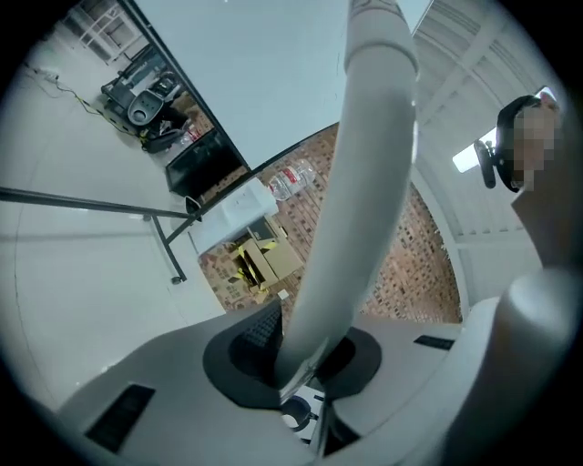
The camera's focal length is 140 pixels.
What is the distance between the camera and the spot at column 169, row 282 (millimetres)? Somewhere near 696 millimetres.
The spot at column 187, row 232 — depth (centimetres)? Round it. It's 113 centimetres away.
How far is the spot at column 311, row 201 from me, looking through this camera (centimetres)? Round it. The depth is 145 centimetres.
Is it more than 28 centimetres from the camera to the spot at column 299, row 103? yes
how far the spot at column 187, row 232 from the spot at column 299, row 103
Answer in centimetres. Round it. That's roughly 132 centimetres.
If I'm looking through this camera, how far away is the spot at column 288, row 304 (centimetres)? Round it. The spot at column 288, row 304 sits about 137 centimetres away.
